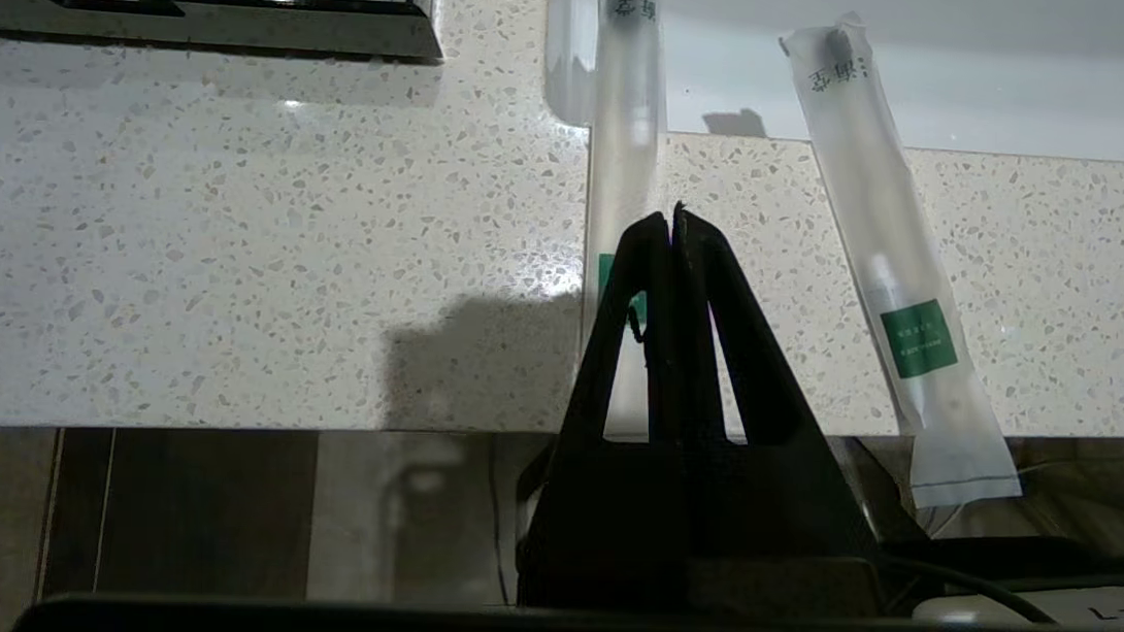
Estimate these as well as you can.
The green label near (915, 324) width (cm)? Tell me briefly.
Around 2.5 cm, I'd say.

What distance separates the long pale plastic-wrapped packet near (965, 473) from the camera (cm)? Answer in a sentence.
The camera is 27.7 cm from the long pale plastic-wrapped packet near (965, 473).

How far apart, point to point, are the long pale plastic-wrapped packet near (965, 473) and the green label near (915, 324) (cm)? Tell me briefly.
6.5 cm

What's the camera's distance to the green label near (915, 324) (cm)? Tell me briefly.
27.8 cm, roughly.

